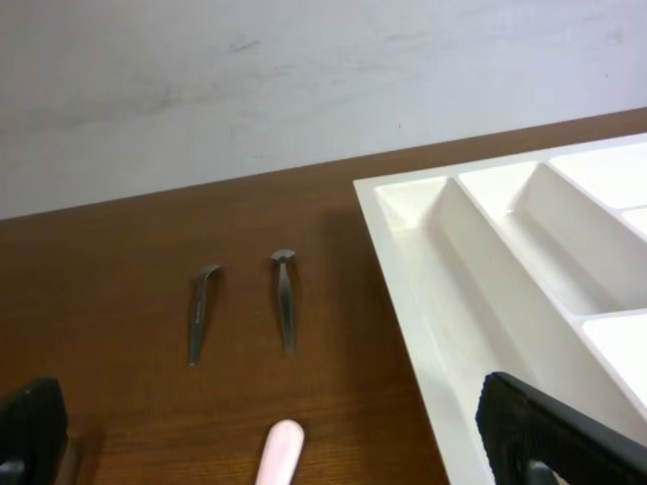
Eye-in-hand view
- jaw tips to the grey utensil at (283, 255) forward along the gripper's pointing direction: 12.3 inches
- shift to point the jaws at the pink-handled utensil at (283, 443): 0.2 inches right, 5.8 inches down
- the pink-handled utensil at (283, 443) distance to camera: 10.1 inches
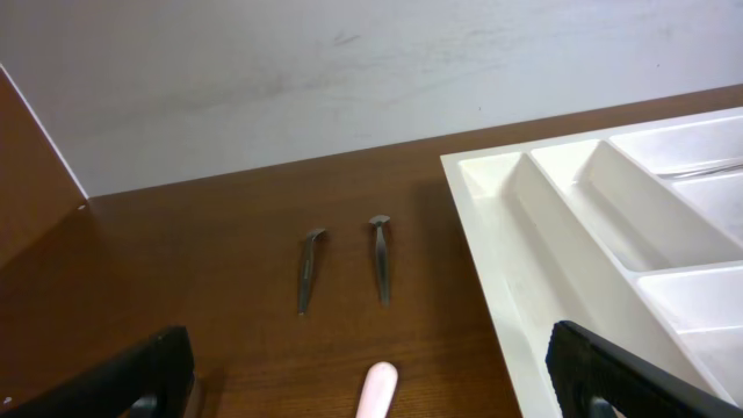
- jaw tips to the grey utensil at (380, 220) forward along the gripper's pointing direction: 12.3 inches
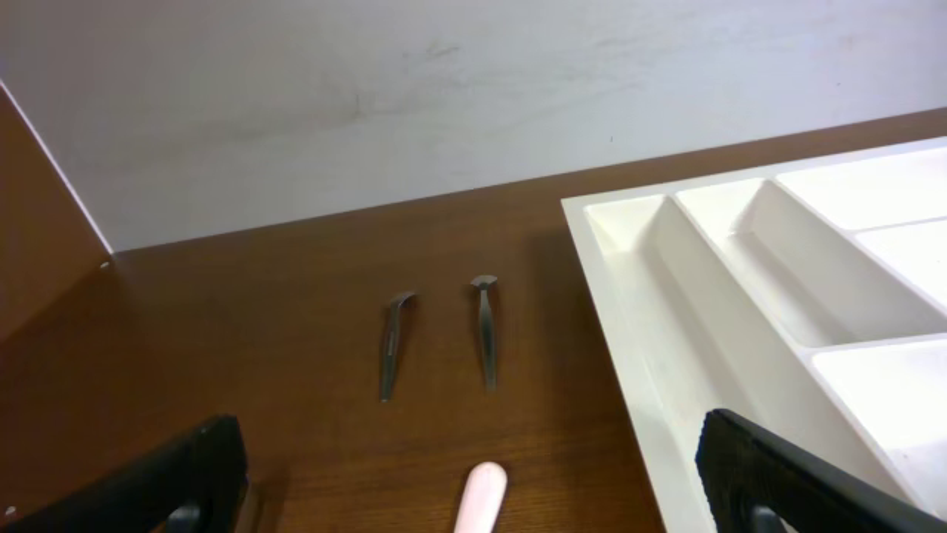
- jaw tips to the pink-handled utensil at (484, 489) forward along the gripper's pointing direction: 4.2 inches
